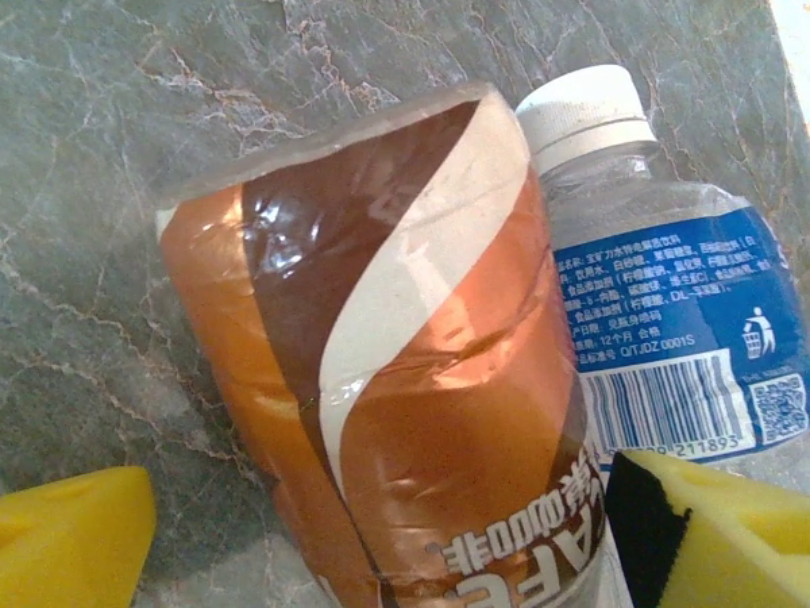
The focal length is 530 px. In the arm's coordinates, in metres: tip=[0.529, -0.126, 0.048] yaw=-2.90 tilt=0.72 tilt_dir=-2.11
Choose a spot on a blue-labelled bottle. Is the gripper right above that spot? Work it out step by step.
Blue-labelled bottle: pixel (677, 324)
Spot straight below the gripper: (378, 481)
Offset right in the image ~ 0.051 m
Offset up in the image ~ 0.027 m
Image right, in the arm's axes = (cos(yaw), sin(yaw)) = (cos(-2.90), sin(-2.90)) = (-0.971, -0.239)
Image up, in the arm's axes = (-sin(yaw), cos(yaw)) = (0.239, -0.971)
Move = offset right * image right + offset up * image up = 0.051 * (-0.971, -0.239) + 0.027 * (0.239, -0.971) = (-0.043, -0.038) m
Goal = tip + move = (0.529, -0.126) + (-0.043, -0.038) = (0.486, -0.164) m
Length of the move = sqrt((-0.043)**2 + (-0.038)**2) = 0.057 m
Lined up (within 0.02 m)? 0.057 >= 0.02, so no
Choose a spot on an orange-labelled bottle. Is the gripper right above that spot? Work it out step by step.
Orange-labelled bottle: pixel (393, 365)
Spot straight below the gripper: (378, 481)
Offset right in the image ~ -0.013 m (measured parallel to the ground, though from here the point appears right of the landing spot)
Offset up in the image ~ 0.024 m
Image right, in the arm's axes = (cos(yaw), sin(yaw)) = (cos(-2.90), sin(-2.90)) = (-0.971, -0.239)
Image up, in the arm's axes = (-sin(yaw), cos(yaw)) = (0.239, -0.971)
Move = offset right * image right + offset up * image up = -0.013 * (-0.971, -0.239) + 0.024 * (0.239, -0.971) = (0.018, -0.020) m
Goal = tip + move = (0.529, -0.126) + (0.018, -0.020) = (0.547, -0.146) m
Length of the move = sqrt(0.018**2 + (-0.020)**2) = 0.027 m
Lined up (within 0.02 m)? 0.027 >= 0.02, so no
